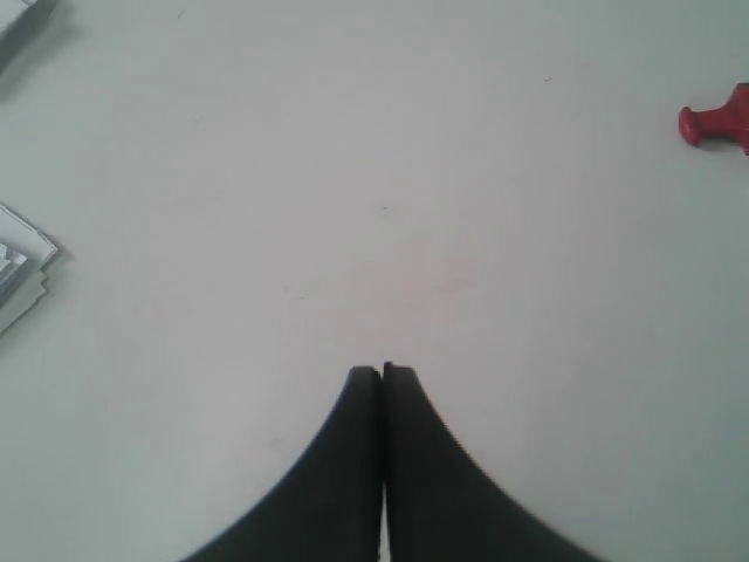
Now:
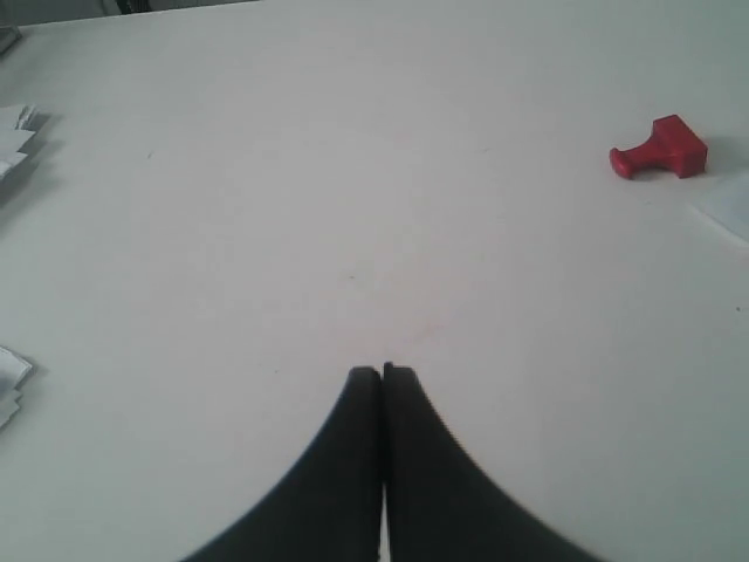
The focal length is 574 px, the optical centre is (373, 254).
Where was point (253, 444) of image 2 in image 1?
[272, 369]
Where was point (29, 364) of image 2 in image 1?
[55, 247]
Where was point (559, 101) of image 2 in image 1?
[640, 30]
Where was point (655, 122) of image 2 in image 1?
[738, 85]
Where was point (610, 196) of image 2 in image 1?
[668, 162]
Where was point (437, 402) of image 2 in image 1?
[453, 359]
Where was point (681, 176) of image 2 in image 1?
[746, 153]
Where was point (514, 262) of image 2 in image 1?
[554, 222]
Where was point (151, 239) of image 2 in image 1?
[179, 123]
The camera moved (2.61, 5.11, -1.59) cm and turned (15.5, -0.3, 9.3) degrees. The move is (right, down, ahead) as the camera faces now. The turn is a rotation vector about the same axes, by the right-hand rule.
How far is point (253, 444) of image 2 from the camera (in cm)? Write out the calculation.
In image 1: (272, 369)
Lens distortion: small
With the camera's turn undone = (272, 369) rotated by (-15.5, 0.3, -9.3) degrees = (300, 560)
Disparity in y = 560 - 444 = 116 px
Pixels from centre = 560 - 254 = 306 px
Depth = (focal length * move down - pixels from centre * move ahead) / disparity = (574 * 5.11 - 306 * (-1.59)) / 116 = (2933.14 - (-486.54)) / 116 = 3419.68 / 116 = 29.5 cm
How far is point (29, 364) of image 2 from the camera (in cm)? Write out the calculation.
In image 1: (55, 247)
Lens distortion: small
With the camera's turn undone = (55, 247) rotated by (-15.5, 0.3, -9.3) degrees = (60, 459)
Disparity in y = 459 - 364 = 95 px
Pixels from centre = 459 - 254 = 205 px
Depth = (focal length * move down - pixels from centre * move ahead) / disparity = (574 * 5.11 - 205 * (-1.59)) / 95 = (2933.14 - (-325.95)) / 95 = 3259.09 / 95 = 34.3 cm
